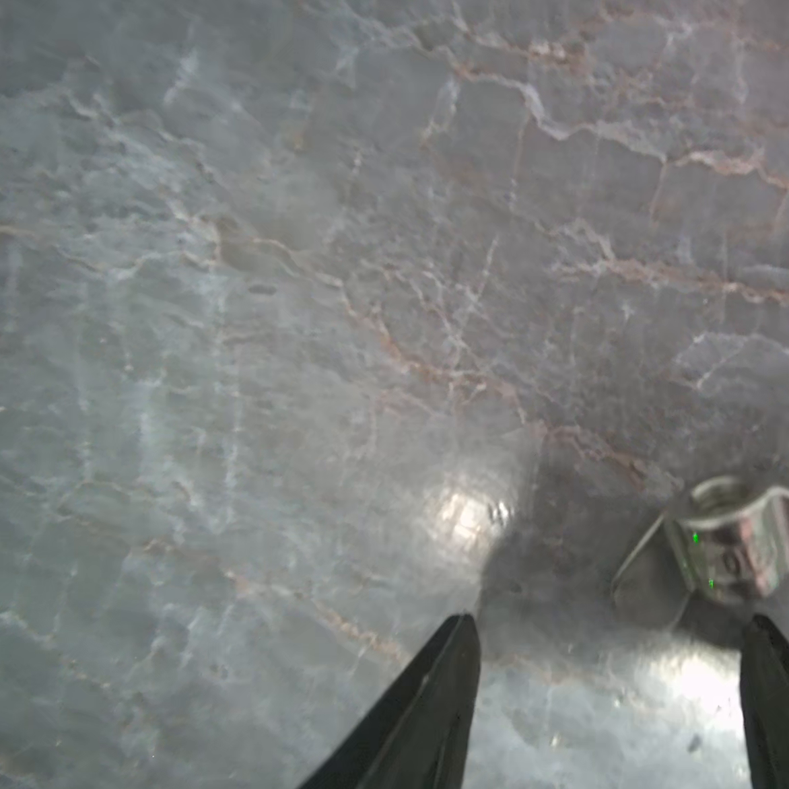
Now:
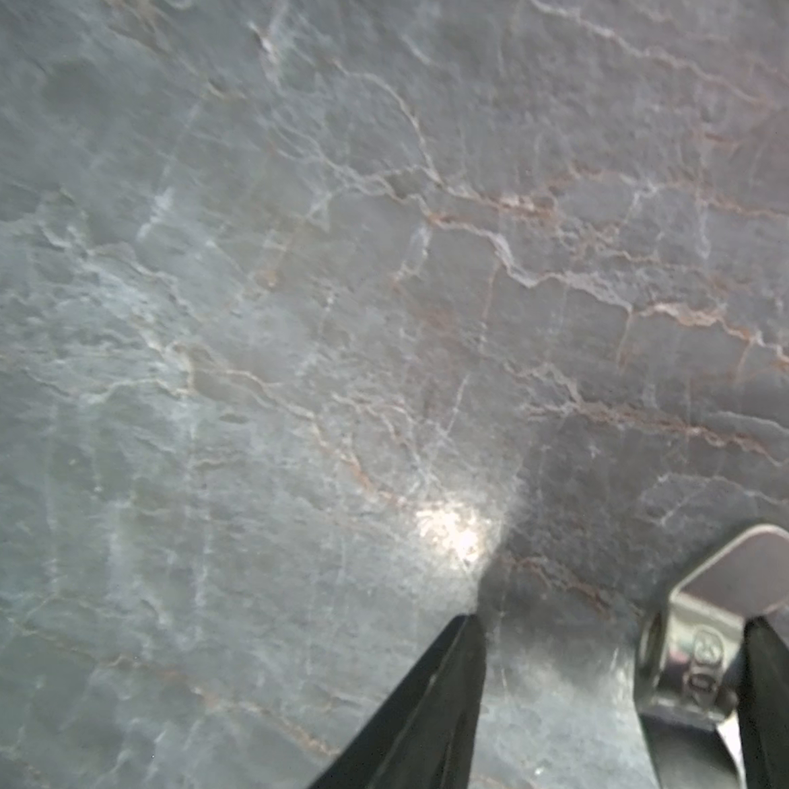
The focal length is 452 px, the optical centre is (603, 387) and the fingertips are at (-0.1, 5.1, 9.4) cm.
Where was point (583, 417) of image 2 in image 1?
[616, 276]
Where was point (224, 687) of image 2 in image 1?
[256, 570]
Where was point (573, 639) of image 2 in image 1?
[608, 512]
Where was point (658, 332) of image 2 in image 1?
[693, 182]
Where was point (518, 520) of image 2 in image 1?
[551, 387]
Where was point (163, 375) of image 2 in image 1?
[190, 247]
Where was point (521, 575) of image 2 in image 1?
[554, 446]
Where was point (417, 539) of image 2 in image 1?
[448, 410]
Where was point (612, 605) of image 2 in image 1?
[648, 474]
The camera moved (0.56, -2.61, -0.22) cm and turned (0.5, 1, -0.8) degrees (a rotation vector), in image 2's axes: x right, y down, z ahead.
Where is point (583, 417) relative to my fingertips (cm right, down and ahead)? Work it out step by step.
Same point in image 1: (616, 276)
Lens distortion: small
Corrected for the turn = (616, 276) rotated by (-0.5, -1, 0.8) degrees = (610, 280)
Disparity in y = 280 − 417 = -137 px
Pixels from centre = 280 − 387 = -107 px
Depth = (focal length × move down − pixels from centre × move ahead) ÷ disparity = (452 × (-2.61) − (-107) × (-0.22)) ÷ (-137) = (-1179.72 − 23.54) ÷ (-137) = -1203.26 ÷ (-137) = 8.8 cm
Right of the camera = (x − centre x) × depth ÷ focal length = (583 − 603) × 8.8 ÷ 452 = -0.4 cm
Down from the camera = (y − centre y) × depth ÷ focal length = (417 − 387) × 8.8 ÷ 452 = 0.6 cm
Offset = (right, down, depth) − fingertips = (-0.4, 0.6, 8.8) − (-0.1, 5.1, 9.4) = (-0.3, -4.5, -0.6) cm
Between the fingers? no
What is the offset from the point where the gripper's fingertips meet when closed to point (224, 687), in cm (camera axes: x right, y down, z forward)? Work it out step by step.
Same point in image 1: (256, 570)
Lens distortion: small
Corrected for the turn = (256, 570) rotated by (-0.5, -1, 0.8) degrees = (239, 572)
Disparity in y = 572 − 687 = -115 px
Pixels from centre = 572 − 387 = 185 px
Depth = (focal length × move down − pixels from centre × move ahead) ÷ disparity = (452 × (-2.61) − 185 × (-0.22)) ÷ (-115) = (-1179.72 − (-40.7)) ÷ (-115) = -1139.02 ÷ (-115) = 9.9 cm
Right of the camera ≈ -8.4 cm
Down from the camera ≈ 6.2 cm
Offset = (right, down, depth) − fingertips = (-8.4, 6.2, 9.9) − (-0.1, 5.1, 9.4) = (-8.3, 1.1, 0.5) cm
Between the fingers? no
